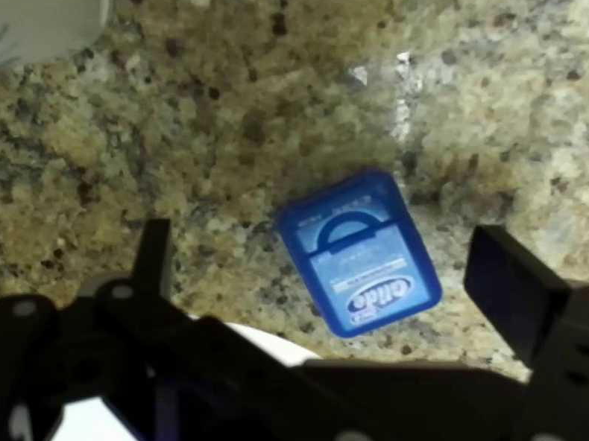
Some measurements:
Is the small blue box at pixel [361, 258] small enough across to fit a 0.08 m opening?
yes

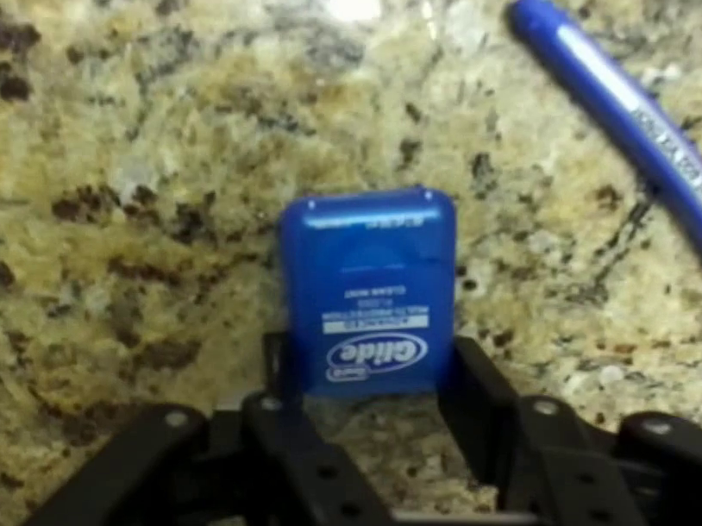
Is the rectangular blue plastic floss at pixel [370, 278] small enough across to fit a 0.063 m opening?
yes

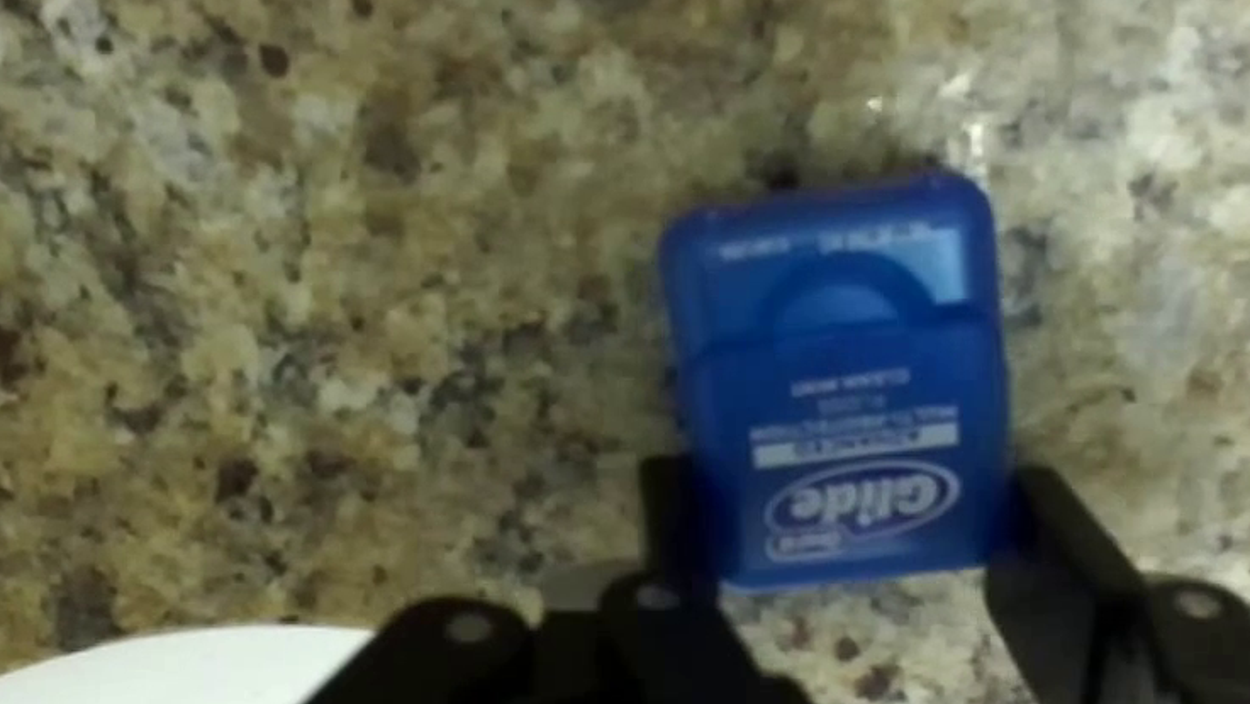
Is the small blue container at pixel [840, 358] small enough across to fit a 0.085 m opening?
yes

